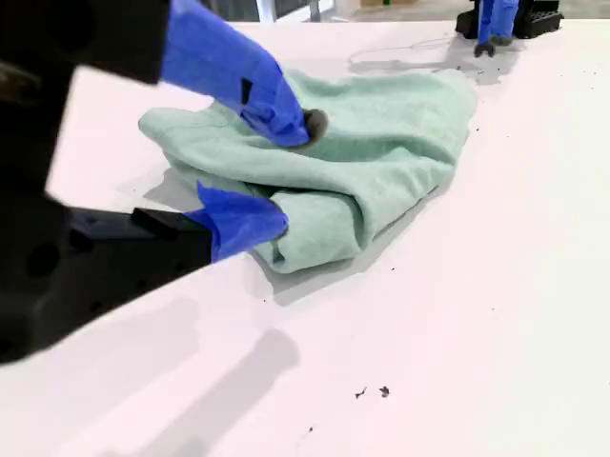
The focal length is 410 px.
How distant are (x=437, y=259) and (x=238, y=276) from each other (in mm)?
82

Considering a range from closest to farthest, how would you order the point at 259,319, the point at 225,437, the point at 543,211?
the point at 225,437 < the point at 259,319 < the point at 543,211

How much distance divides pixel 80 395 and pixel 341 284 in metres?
0.093

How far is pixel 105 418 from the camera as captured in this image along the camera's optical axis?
0.121 meters

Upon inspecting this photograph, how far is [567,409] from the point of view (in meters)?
0.116

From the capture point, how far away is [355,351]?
135 millimetres

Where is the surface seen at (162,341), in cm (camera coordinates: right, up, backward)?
(-5.6, -4.6, -14.3)

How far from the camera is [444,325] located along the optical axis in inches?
5.58

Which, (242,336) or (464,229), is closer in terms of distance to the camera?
(242,336)

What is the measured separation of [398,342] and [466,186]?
115 millimetres

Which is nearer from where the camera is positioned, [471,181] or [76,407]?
[76,407]

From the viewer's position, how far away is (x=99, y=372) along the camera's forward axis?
5.29 inches

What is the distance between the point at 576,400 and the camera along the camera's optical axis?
0.118 metres

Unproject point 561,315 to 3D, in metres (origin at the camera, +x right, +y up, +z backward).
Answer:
(0.080, -0.036, -0.143)

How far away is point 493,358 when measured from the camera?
130 millimetres

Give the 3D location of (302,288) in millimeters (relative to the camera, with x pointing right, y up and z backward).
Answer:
(-9, -29, -161)

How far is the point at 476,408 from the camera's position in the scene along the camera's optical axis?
4.61 inches

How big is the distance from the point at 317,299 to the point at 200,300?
0.045 m

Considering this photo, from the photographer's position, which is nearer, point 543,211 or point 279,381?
point 279,381

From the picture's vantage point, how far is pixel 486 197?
0.208 metres

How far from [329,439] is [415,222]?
0.110m

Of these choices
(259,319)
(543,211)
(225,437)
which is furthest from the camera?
(543,211)
